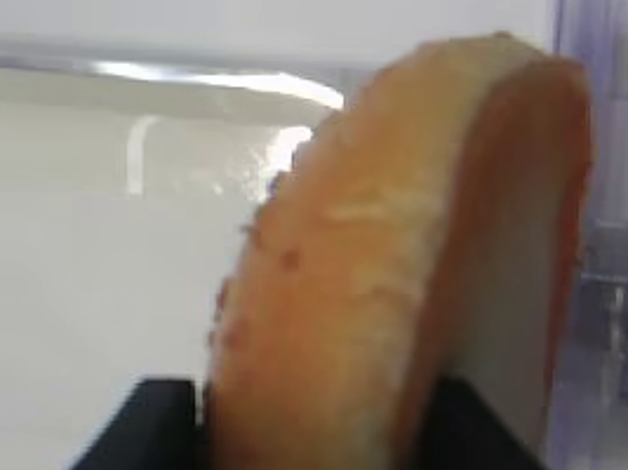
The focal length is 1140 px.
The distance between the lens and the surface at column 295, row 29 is 9.3 inches.
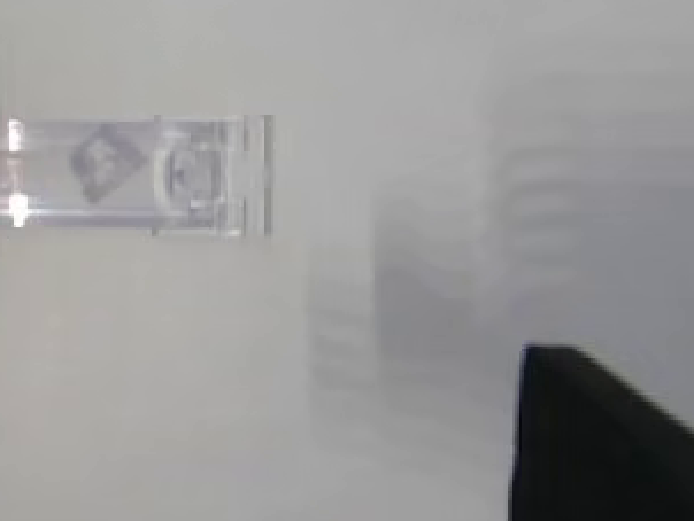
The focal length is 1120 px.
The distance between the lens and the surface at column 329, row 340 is 13.9 inches.
